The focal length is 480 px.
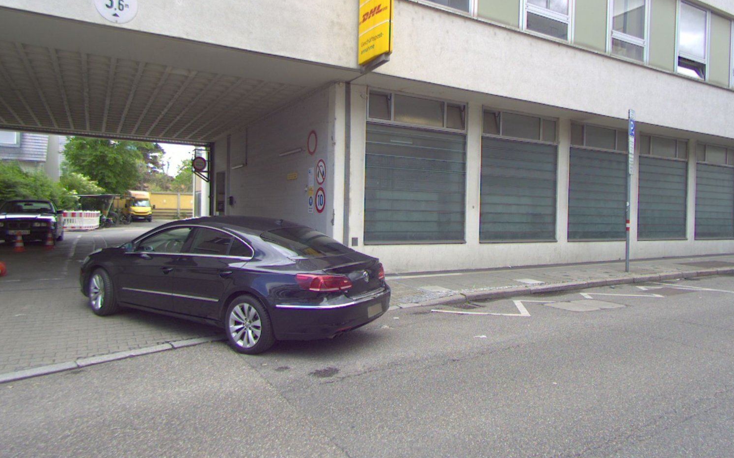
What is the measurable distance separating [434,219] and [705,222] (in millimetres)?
12568

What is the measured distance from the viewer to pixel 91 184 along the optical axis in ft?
115

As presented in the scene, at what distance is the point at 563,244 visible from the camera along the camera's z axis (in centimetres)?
1414

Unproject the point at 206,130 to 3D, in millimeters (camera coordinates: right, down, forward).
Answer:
(-5983, -3564, 17907)

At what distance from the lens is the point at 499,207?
1288 cm

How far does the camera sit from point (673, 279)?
11.8 m

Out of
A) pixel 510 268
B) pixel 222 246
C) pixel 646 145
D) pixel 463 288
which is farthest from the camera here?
pixel 646 145

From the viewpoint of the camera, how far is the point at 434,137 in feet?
38.2

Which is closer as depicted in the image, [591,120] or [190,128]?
[591,120]

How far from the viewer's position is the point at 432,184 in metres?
11.7

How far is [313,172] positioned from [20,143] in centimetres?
3932

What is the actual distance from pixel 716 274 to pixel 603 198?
145 inches

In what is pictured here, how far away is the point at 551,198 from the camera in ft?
45.4

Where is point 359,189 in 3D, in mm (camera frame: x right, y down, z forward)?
(-180, -837, 10627)

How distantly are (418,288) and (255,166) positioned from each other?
26.2 feet

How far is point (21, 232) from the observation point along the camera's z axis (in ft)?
43.6

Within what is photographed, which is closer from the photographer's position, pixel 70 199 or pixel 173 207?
pixel 70 199

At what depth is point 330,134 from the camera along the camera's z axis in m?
10.3

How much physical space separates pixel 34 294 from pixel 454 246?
8.69 m

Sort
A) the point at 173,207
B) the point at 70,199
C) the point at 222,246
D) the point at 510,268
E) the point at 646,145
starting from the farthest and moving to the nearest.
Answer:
the point at 173,207 → the point at 70,199 → the point at 646,145 → the point at 510,268 → the point at 222,246

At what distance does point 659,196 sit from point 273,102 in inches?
519

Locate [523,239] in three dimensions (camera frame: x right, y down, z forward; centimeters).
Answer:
(429, 26, 1330)

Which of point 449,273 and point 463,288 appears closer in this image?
point 463,288
